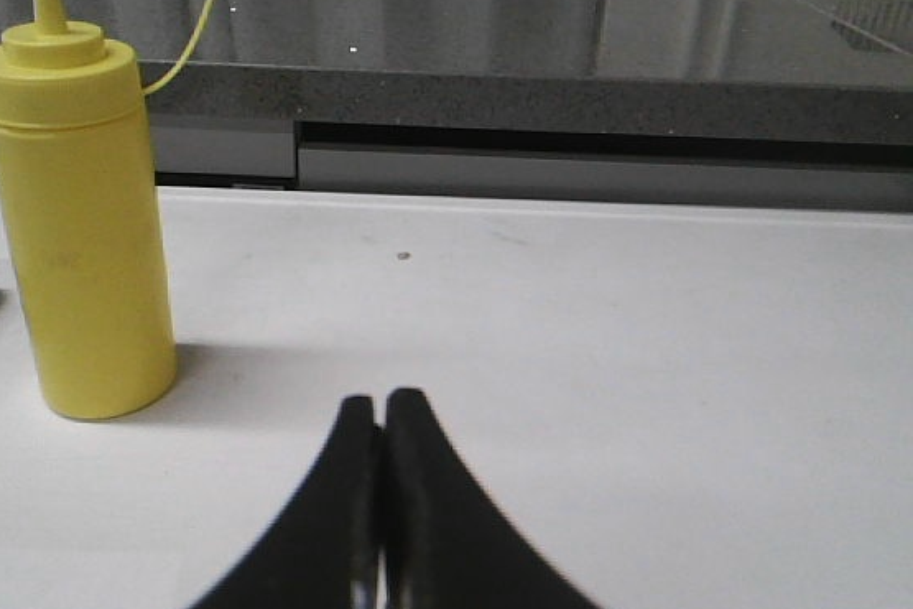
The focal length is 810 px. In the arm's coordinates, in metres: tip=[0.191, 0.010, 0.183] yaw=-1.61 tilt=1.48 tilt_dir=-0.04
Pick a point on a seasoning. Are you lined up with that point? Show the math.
Seasoning: at (79, 211)
Where the gripper would land, going straight down: below the image
Offset right in the image ~ -0.124 m
Offset up in the image ~ 0.202 m
Image right, in the arm's axes = (cos(yaw), sin(yaw)) = (cos(-1.61), sin(-1.61)) = (-0.039, -0.999)
Image up, in the arm's axes = (-sin(yaw), cos(yaw)) = (0.999, -0.039)
Move = offset right * image right + offset up * image up = -0.124 * (-0.039, -0.999) + 0.202 * (0.999, -0.039) = (0.207, 0.116) m
New position = tip + move = (0.191, 0.010) + (0.207, 0.116) = (0.398, 0.126) m
Distance to move = sqrt(0.207**2 + 0.116**2) = 0.237 m
Lined up (within 0.02 m)? 0.237 >= 0.02, so no
